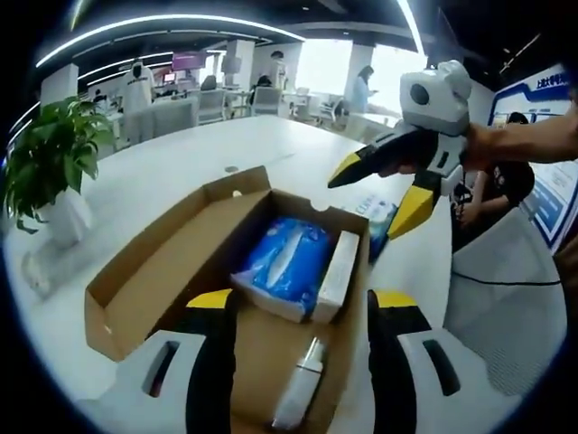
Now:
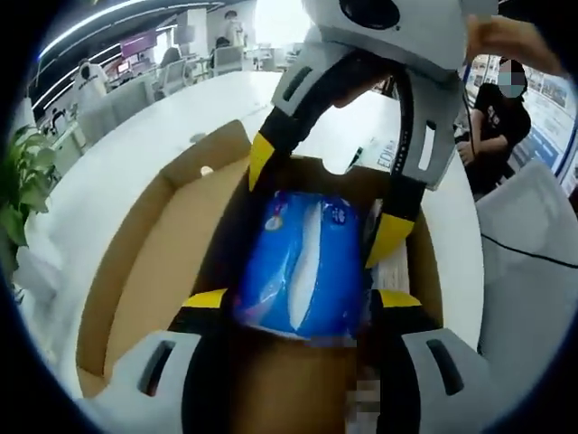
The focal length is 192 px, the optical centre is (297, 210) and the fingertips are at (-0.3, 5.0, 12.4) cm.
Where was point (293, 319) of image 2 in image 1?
[267, 285]
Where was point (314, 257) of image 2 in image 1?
[289, 255]
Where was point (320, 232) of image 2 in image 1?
[298, 243]
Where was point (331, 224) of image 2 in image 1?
[308, 239]
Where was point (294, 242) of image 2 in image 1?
[280, 245]
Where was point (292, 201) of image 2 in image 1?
[286, 223]
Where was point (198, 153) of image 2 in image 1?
[233, 181]
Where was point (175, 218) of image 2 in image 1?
[207, 219]
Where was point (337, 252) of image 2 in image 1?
[307, 256]
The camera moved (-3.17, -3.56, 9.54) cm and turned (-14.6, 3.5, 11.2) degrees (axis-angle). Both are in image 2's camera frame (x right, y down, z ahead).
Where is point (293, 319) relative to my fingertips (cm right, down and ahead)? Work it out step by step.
Match in image 1: (267, 285)
Lens distortion: significant, but it mostly cancels in the depth
Without the rotation = (267, 285) rotated by (14.6, -3.5, -11.2) degrees = (267, 239)
Parallax in y = 239 - 319 = -80 px
Pixels from centre = 239 - 210 = 29 px
Depth = (focal length × move down - pixels from centre × move ahead) / parallax = (192 × (-3.56) - 29 × 9.54) / (-80) = (-683.52 - 276.66) / (-80) = -960.18 / (-80) = 12.0 cm
Right of the camera ≈ -0.3 cm
Down from the camera ≈ 7.7 cm
Offset = (right, down, depth) - fingertips = (-0.3, 7.7, 12.0) - (-0.3, 5.0, 12.4) = (0.0, 2.7, -0.4) cm
Between the fingers? no
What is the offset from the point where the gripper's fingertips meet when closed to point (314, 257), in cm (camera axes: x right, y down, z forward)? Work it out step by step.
Match in image 1: (289, 255)
Lens distortion: small
Without the rotation = (289, 255) rotated by (14.6, -3.5, -11.2) degrees = (282, 207)
Parallax in y = 207 - 257 = -50 px
Pixels from centre = 207 - 210 = -3 px
Depth = (focal length × move down - pixels from centre × move ahead) / parallax = (192 × (-3.56) - (-3) × 9.54) / (-50) = (-683.52 - (-28.62)) / (-50) = -654.9 / (-50) = 13.1 cm
Right of the camera = (x - centre x) × depth / focal length = (314 - 297) × 13.1 / 192 = 1.2 cm
Down from the camera = (y - centre y) × depth / focal length = (257 - 210) × 13.1 / 192 = 3.2 cm
Offset = (right, down, depth) - fingertips = (1.2, 3.2, 13.1) - (-0.3, 5.0, 12.4) = (1.5, -1.8, 0.7) cm
Between the fingers? maybe
